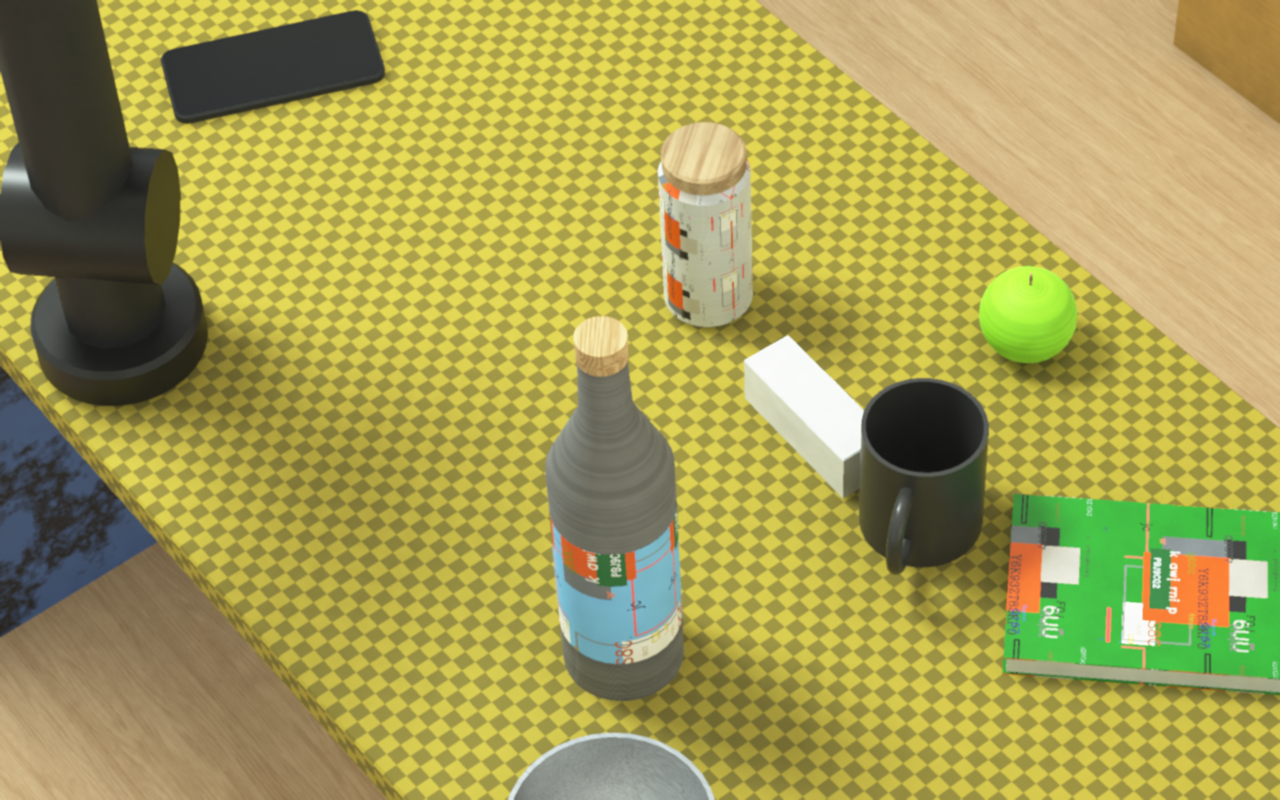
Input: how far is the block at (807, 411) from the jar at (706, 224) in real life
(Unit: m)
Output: That's roughly 0.14m.
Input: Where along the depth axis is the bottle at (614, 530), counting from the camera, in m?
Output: The bottle at (614, 530) sits about 1.89m away.
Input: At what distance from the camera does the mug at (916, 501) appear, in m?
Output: I'd estimate 2.03m.
